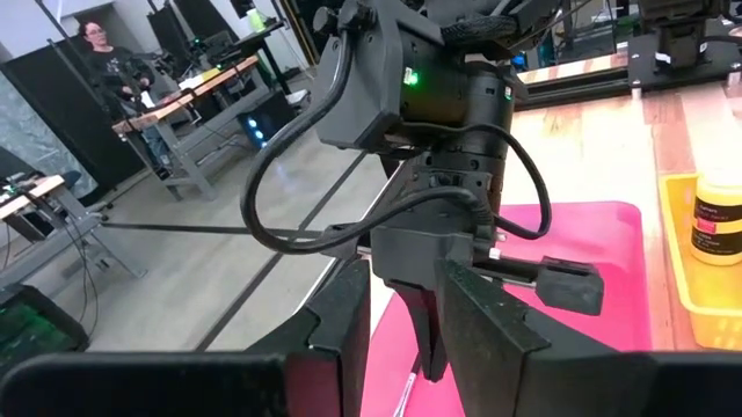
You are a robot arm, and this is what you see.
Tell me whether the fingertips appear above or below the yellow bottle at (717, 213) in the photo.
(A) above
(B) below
B
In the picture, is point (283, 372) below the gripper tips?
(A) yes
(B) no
A
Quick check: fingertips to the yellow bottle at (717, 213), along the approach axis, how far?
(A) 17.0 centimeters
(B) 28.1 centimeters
A
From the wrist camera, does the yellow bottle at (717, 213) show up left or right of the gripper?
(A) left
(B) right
B
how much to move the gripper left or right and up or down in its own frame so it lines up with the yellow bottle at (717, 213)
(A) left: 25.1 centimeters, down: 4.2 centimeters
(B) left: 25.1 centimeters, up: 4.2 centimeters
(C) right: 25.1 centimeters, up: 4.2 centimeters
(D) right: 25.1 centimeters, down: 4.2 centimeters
D
